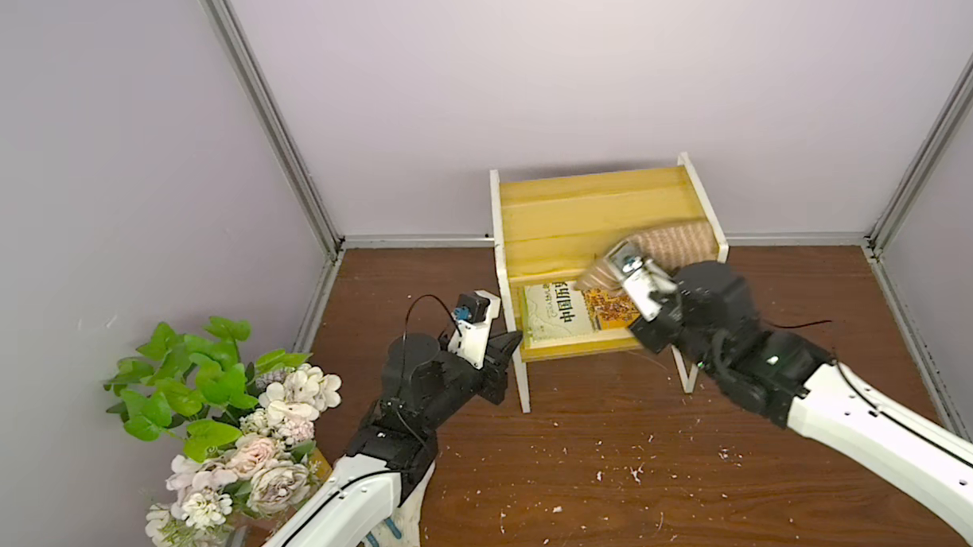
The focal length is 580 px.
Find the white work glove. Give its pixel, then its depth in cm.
(398, 537), 84.0 cm
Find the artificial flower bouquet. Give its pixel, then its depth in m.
(247, 413), 0.662 m
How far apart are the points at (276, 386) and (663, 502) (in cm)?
57.2
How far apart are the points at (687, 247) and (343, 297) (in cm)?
75.8
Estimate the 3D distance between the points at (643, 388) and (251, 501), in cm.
61.5
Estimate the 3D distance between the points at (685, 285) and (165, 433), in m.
0.560
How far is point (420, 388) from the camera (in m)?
0.627
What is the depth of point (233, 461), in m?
0.622
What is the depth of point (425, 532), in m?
0.858
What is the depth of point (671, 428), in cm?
96.1
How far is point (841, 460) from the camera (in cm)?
52.0
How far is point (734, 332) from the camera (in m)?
0.557
